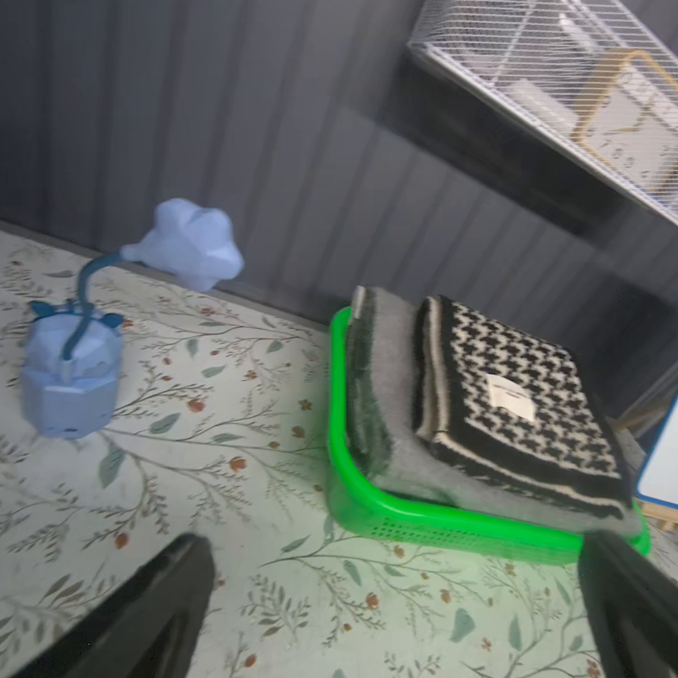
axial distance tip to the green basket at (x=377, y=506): 140 mm.
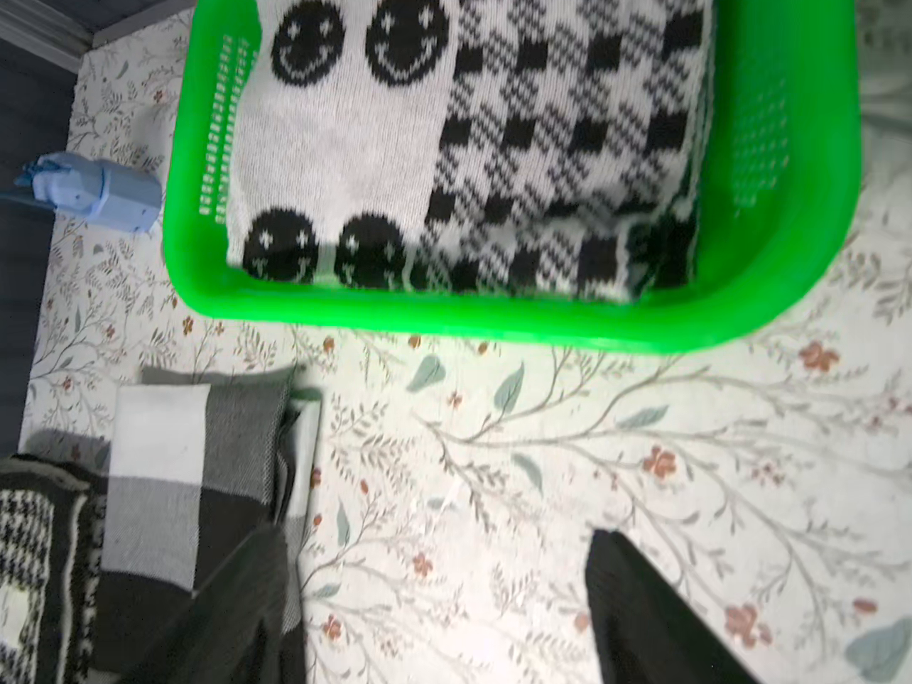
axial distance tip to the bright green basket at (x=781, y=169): 123 mm.
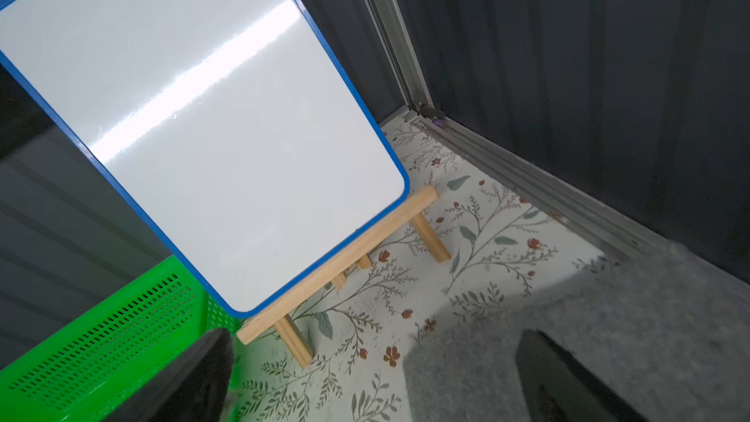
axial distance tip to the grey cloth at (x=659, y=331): 74 mm.
